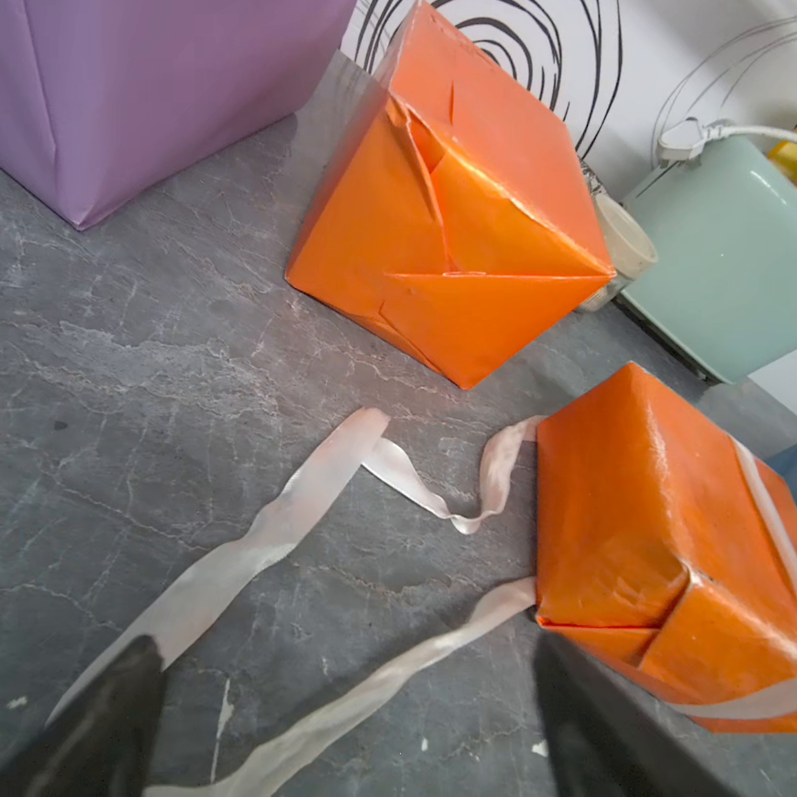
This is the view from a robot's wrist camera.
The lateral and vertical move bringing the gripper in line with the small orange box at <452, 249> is 5 cm to the right and 4 cm up.
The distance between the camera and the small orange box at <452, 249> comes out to 23 cm.
